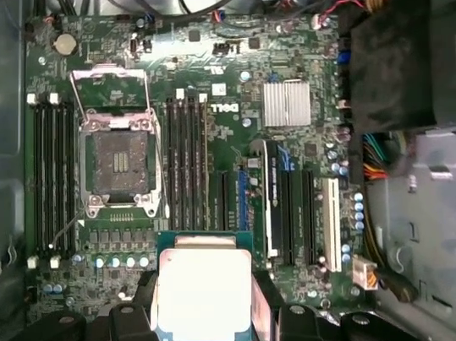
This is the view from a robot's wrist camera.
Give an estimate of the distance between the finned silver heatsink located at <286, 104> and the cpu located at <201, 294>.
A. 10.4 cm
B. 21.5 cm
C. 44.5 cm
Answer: B.
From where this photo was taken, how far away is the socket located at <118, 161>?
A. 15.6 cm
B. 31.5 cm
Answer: B.
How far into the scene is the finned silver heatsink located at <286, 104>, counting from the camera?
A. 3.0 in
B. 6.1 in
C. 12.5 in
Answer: C.
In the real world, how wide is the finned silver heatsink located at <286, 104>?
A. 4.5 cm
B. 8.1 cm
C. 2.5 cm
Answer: A.
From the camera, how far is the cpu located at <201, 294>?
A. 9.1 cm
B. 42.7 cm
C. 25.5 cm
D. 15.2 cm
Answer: D.
